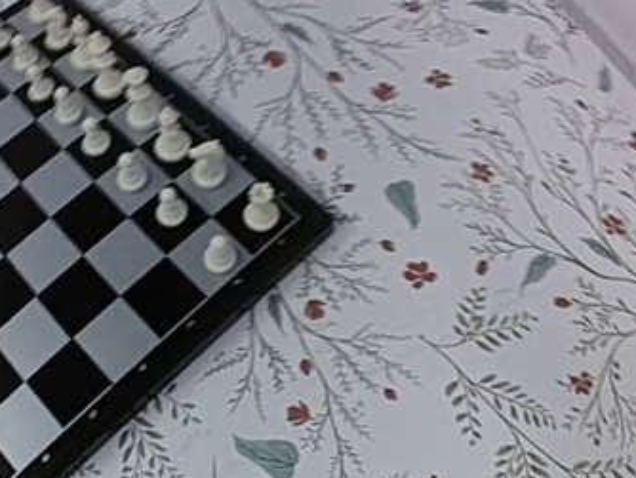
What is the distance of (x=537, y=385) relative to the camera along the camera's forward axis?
324 millimetres

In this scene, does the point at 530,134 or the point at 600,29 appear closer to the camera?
the point at 530,134

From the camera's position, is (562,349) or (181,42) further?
(181,42)

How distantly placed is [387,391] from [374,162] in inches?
5.36

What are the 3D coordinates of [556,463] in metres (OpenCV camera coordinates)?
(0.123, 0.115, 0.305)

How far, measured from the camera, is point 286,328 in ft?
1.08

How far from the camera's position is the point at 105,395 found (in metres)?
0.29

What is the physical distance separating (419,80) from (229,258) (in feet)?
0.60

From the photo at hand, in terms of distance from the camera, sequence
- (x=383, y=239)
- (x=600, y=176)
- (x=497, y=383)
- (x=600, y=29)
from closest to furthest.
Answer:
(x=497, y=383) → (x=383, y=239) → (x=600, y=176) → (x=600, y=29)

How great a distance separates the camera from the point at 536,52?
1.428 ft

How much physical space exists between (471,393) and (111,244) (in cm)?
20.1

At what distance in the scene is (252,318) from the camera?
331 mm

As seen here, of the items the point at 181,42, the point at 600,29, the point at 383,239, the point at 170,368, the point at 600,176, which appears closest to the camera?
the point at 170,368

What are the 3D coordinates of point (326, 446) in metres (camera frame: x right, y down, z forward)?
(0.004, 0.100, 0.303)

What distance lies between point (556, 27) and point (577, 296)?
8.66 inches

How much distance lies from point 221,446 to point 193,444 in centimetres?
1.4

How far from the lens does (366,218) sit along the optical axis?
1.191ft

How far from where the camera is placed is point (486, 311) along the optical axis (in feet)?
1.12

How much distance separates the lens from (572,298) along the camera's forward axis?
348mm

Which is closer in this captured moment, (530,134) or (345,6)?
(530,134)

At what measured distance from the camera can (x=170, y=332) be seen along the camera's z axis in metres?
0.31

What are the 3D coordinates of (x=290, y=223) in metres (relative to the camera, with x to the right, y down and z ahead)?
(-0.014, -0.008, 0.339)

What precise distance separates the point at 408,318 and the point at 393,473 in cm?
8.1
